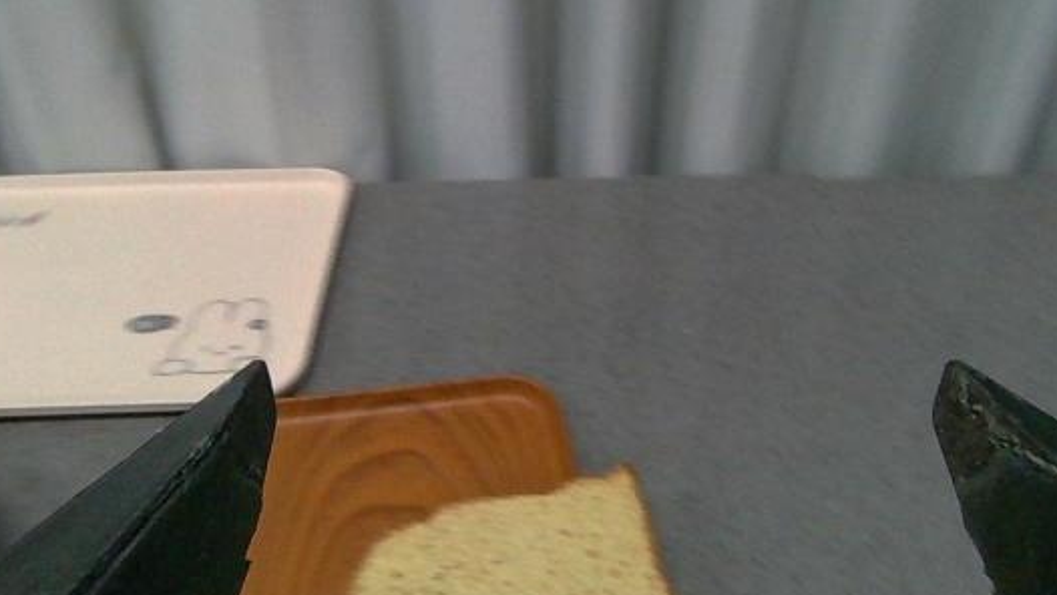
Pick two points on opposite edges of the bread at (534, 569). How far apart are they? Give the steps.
Physical span: about 13.5 cm
Edges: (360, 569), (660, 569)
Apparent span = 660 - 360 = 300 px
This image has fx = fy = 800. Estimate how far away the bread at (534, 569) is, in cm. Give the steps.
Distance = focal length * physical span / apparent span = 800 * 13.5 / 300 = 36.0 cm
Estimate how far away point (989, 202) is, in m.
0.676
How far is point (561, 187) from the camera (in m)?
0.697
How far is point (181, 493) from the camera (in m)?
0.076
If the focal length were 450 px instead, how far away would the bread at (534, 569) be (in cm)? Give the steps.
Distance = focal length * physical span / apparent span = 450 * 13.5 / 300 = 20.2 cm
